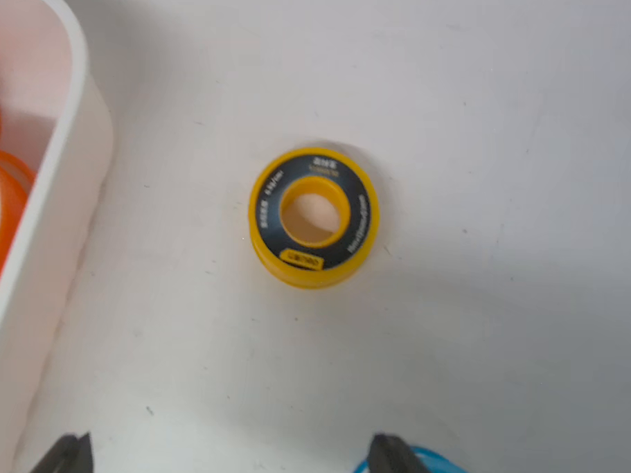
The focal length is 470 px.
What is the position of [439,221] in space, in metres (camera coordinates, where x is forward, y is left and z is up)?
(0.222, -0.052, 0.007)

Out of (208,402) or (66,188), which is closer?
(66,188)

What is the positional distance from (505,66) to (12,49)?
0.781 feet

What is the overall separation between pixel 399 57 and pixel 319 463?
177mm

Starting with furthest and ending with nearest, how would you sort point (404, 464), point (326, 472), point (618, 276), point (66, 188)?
point (618, 276), point (326, 472), point (66, 188), point (404, 464)

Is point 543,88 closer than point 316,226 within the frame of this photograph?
No

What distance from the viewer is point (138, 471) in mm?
187

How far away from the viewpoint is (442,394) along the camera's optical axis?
0.20 m

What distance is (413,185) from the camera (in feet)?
0.74

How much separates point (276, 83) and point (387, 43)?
0.06 meters

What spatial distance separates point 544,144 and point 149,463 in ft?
0.71

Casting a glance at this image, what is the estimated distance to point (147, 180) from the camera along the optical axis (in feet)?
0.71

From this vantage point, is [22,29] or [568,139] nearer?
[22,29]

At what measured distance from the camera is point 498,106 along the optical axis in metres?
0.24

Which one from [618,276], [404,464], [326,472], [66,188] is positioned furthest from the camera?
[618,276]

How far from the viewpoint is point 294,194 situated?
0.679 feet

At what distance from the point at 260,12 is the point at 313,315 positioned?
0.15m

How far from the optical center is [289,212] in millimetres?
210

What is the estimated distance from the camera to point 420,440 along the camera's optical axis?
201mm

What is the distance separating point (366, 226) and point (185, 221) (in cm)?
8.2

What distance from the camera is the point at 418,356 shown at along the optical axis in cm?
20.8

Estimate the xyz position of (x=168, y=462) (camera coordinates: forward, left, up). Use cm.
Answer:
(18.9, 6.1, -8.6)

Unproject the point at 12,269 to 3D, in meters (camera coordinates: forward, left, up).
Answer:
(0.137, 0.099, -0.011)
